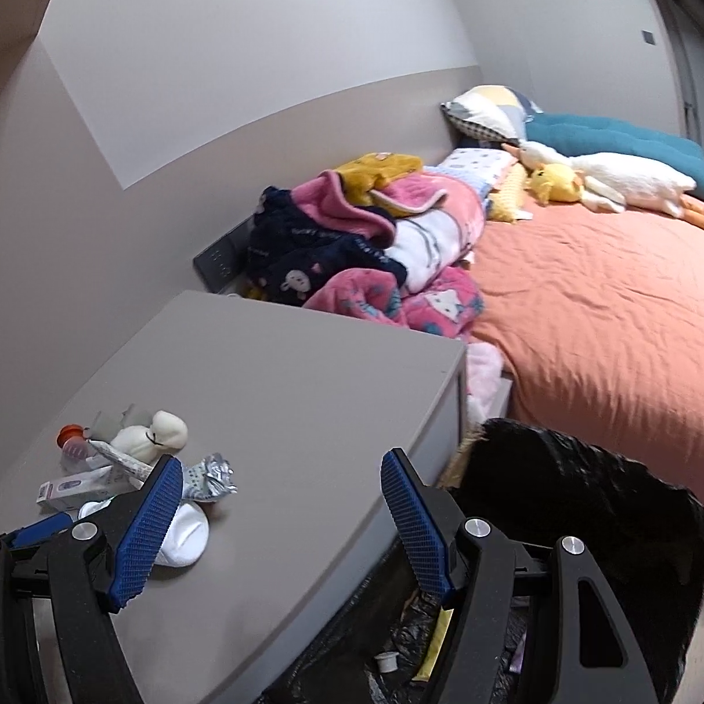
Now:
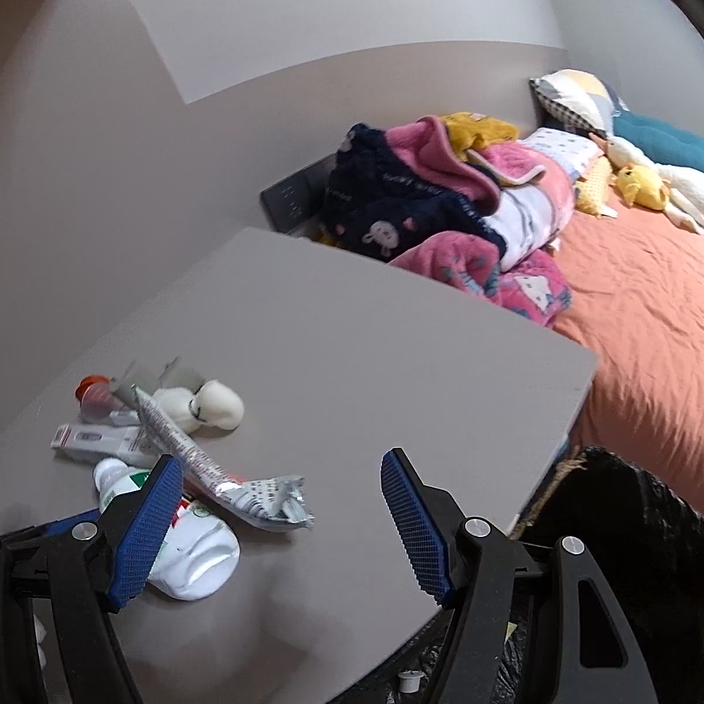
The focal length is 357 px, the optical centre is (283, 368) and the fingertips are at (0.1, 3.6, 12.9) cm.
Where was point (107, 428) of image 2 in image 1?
[85, 473]
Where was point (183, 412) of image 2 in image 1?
[142, 441]
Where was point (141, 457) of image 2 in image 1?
[117, 486]
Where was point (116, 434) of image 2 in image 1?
[92, 476]
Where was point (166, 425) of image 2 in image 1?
[124, 461]
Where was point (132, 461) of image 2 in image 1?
[107, 487]
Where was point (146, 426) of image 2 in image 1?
[114, 463]
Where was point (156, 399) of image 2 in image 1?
[117, 439]
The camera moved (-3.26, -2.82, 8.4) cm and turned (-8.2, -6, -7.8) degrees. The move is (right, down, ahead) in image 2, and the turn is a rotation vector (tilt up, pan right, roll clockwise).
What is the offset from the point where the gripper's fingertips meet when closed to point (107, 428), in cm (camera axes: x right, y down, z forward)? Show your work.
In image 1: (85, 473)
Lens distortion: too large to triangulate
Depth ≈ 28.4 cm
Right of the camera ≈ -15.5 cm
Down from the camera ≈ 5.3 cm
From the fingertips = (right, down, depth) − fingertips = (-15.5, 5.3, 28.4) − (0.1, 3.6, 12.9) = (-15.6, 1.7, 15.5) cm
Between the fingers? no
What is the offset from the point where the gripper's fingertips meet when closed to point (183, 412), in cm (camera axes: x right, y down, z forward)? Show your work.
In image 1: (142, 441)
Lens distortion: small
Corrected for the turn = (142, 441) rotated by (8.2, 6, 7.8) degrees = (181, 371)
Parallax in y = 371 − 412 = -41 px
Pixels from centre = 371 − 368 = 3 px
Depth = (focal length × move down − pixels from centre × move ahead) ÷ parallax = (357 × (-2.82) − 3 × 8.4) ÷ (-41) = (-1006.74 − 25.2) ÷ (-41) = -1031.94 ÷ (-41) = 25.2 cm
Right of the camera ≈ -7.3 cm
Down from the camera ≈ 3.3 cm
From the fingertips = (right, down, depth) − fingertips = (-7.3, 3.3, 25.2) − (0.1, 3.6, 12.9) = (-7.4, -0.3, 12.3) cm
Between the fingers? no
